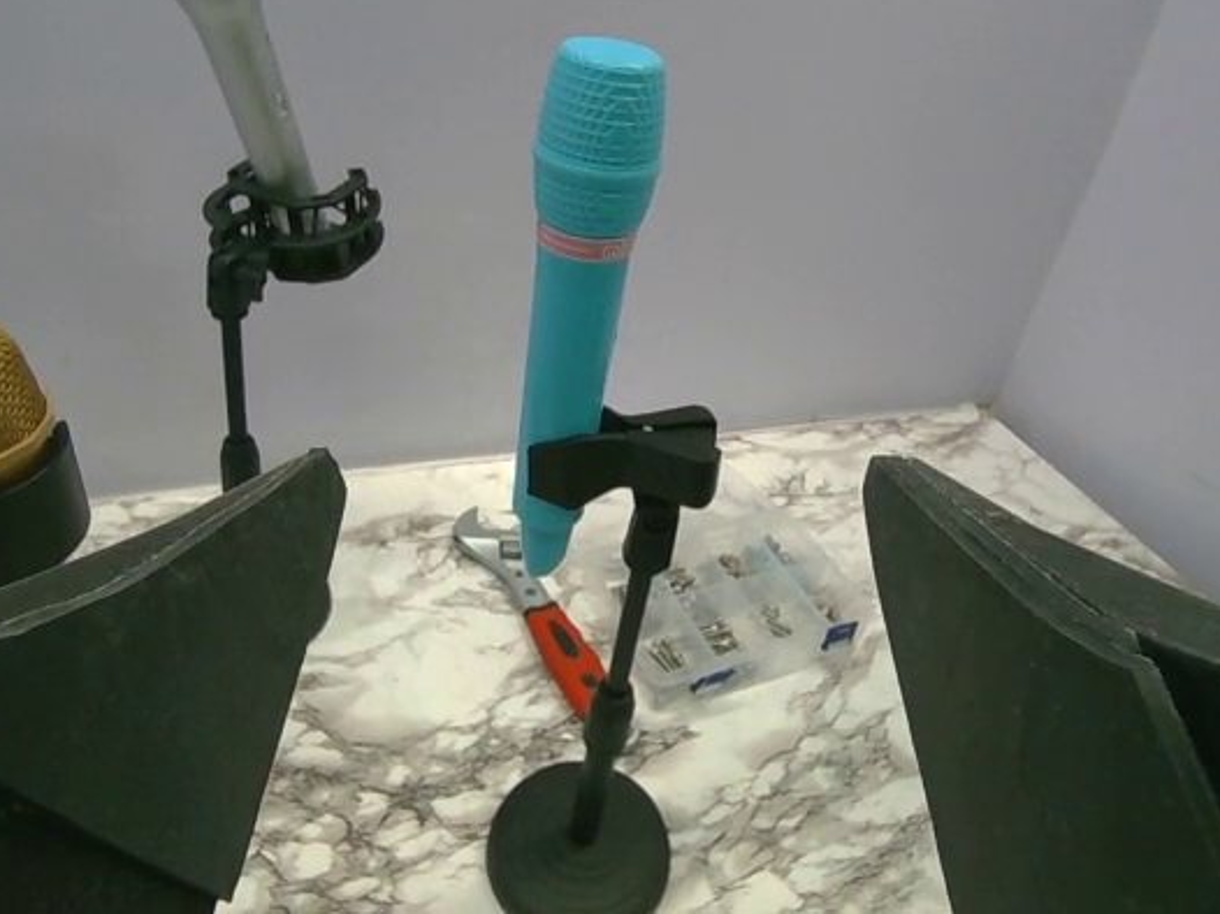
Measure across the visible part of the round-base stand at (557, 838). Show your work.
True size ≈ 10.6 cm
Edge pixels: (490, 838), (666, 838)
Size in pixels = 666 - 490 = 176 px
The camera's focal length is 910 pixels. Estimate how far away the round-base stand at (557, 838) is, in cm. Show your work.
Distance from the camera = focal length × true size / size in pixels = 910 × 10.6 / 176 = 54.8 cm
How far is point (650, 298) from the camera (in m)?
0.848
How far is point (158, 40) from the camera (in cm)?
58.5
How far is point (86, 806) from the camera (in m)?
0.080
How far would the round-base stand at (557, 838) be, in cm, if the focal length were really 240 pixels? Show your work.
Distance from the camera = focal length × true size / size in pixels = 240 × 10.6 / 176 = 14.5 cm
